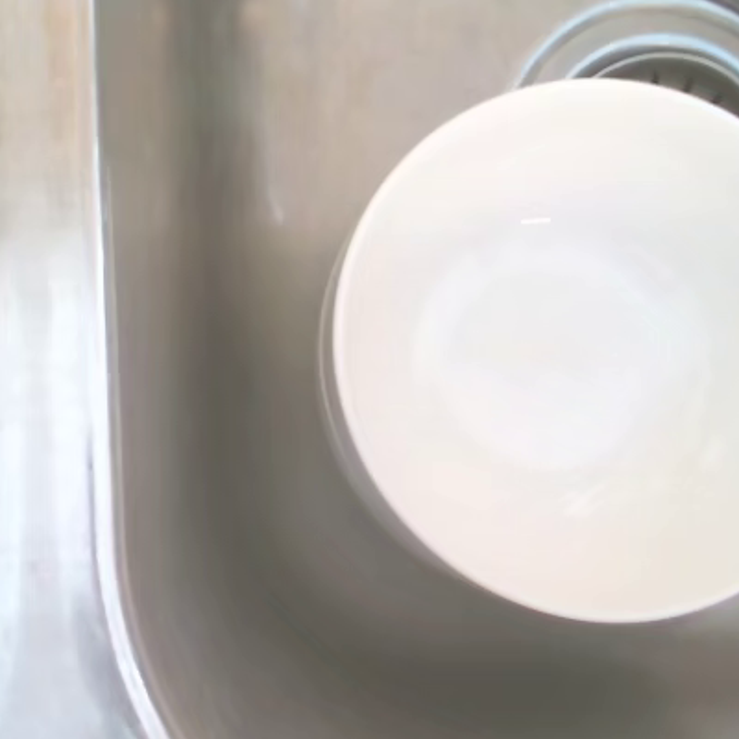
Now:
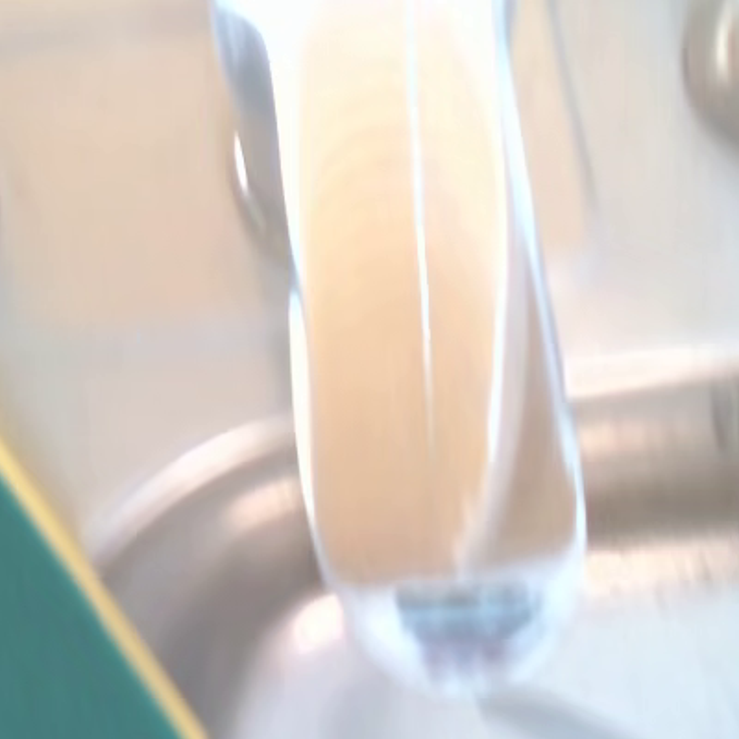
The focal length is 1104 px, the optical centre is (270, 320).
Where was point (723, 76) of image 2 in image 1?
out of view
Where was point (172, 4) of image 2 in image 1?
out of view
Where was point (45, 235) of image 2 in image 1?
out of view
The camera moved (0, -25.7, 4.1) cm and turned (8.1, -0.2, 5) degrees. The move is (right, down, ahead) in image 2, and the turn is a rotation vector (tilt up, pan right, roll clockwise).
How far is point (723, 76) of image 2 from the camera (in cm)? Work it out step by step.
Same point in image 1: out of view, so can't triangulate
Depth ≈ 24.1 cm
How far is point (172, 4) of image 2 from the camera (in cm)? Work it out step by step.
Same point in image 1: out of view, so can't triangulate
Depth ≈ 24.6 cm
